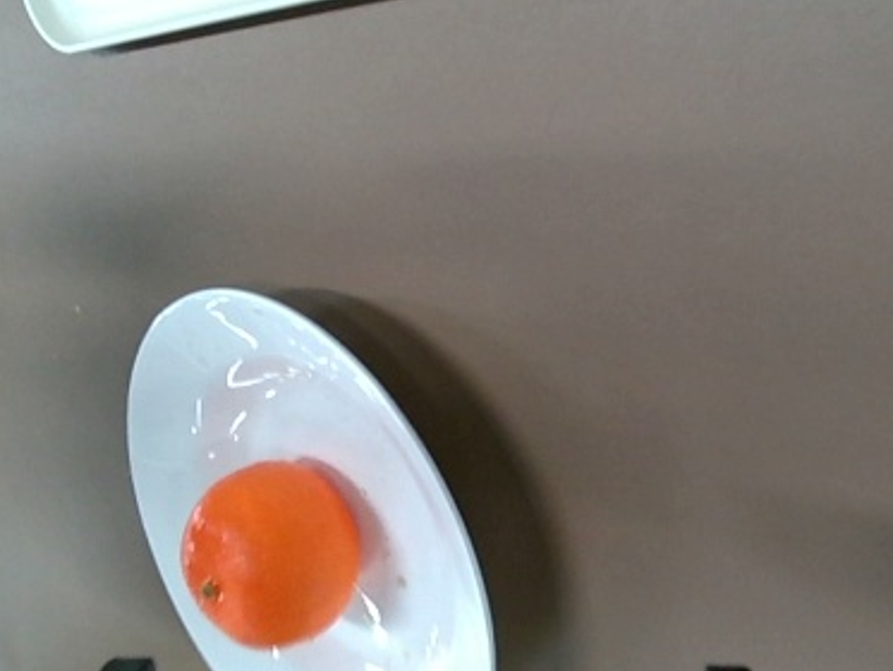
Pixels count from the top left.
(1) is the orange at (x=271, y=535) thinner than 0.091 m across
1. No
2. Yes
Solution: 2
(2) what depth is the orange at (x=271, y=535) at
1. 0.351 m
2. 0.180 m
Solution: 1
